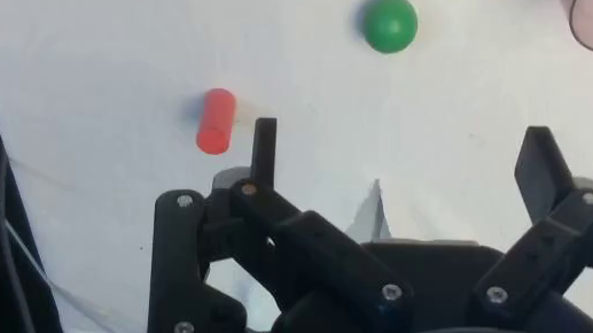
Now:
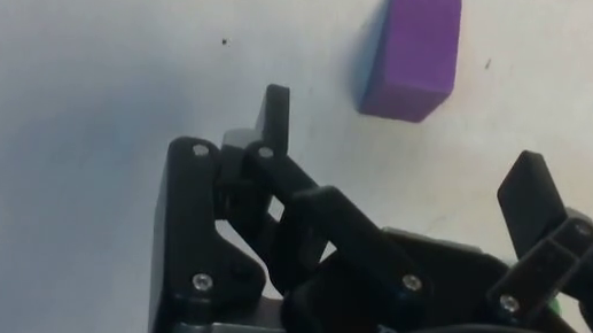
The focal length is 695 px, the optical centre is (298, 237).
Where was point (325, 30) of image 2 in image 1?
out of view
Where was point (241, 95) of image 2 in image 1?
out of view
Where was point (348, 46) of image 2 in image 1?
out of view
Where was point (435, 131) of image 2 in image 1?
out of view
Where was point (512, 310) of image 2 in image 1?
on the gripper
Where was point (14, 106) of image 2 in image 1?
out of view
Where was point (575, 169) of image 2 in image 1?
out of view
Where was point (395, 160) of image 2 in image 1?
out of view
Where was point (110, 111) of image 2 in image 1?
out of view
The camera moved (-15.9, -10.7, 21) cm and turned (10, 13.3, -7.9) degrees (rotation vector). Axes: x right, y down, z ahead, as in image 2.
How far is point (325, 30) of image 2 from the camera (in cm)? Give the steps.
In image 1: out of view, so can't triangulate
Depth by eye ~ 29.5 cm
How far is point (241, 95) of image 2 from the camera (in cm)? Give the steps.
In image 1: out of view, so can't triangulate
Depth by eye ~ 31.1 cm
